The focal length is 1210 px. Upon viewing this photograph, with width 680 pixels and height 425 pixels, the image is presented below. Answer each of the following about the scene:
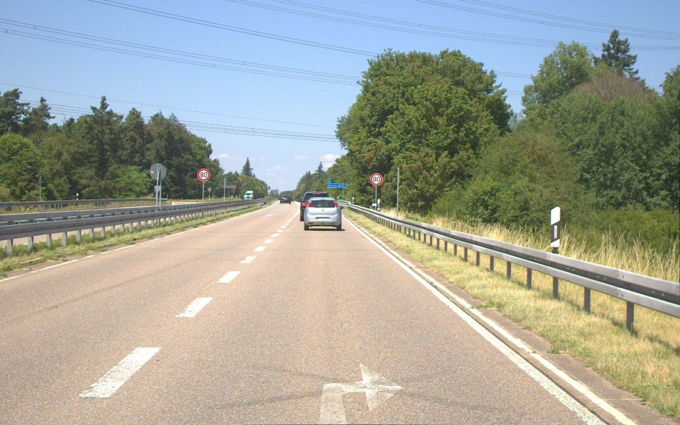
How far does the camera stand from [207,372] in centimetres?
1053

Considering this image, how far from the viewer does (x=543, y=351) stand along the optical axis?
12203mm

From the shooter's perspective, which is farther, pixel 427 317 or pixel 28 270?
pixel 28 270

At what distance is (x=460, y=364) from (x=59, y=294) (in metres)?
9.15

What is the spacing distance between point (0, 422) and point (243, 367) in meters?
3.05

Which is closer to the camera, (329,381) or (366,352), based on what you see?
(329,381)

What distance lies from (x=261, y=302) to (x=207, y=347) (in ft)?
16.6

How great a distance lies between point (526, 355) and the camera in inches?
463

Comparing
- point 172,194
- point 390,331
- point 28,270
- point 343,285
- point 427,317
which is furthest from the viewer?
point 172,194

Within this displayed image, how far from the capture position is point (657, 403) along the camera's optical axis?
8.87m

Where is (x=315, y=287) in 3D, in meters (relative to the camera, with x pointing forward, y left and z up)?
(20.09, 0.38, -1.31)

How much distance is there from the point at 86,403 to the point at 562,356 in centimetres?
488

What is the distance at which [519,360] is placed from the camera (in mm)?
11530

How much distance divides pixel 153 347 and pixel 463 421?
4.82 metres

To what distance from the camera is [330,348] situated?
12206mm

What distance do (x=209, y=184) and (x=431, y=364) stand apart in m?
62.6

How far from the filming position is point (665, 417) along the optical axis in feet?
27.8

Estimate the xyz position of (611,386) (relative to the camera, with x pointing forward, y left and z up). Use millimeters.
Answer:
(9952, -2242, -1451)

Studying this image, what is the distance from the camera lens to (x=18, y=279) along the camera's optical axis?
2136cm

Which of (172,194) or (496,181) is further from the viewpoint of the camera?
(172,194)

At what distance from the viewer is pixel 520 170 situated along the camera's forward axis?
48.1m

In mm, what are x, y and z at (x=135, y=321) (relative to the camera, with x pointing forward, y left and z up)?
(14759, 2456, -1364)

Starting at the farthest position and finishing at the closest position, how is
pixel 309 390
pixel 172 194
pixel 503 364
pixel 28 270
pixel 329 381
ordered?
pixel 172 194 > pixel 28 270 > pixel 503 364 > pixel 329 381 > pixel 309 390
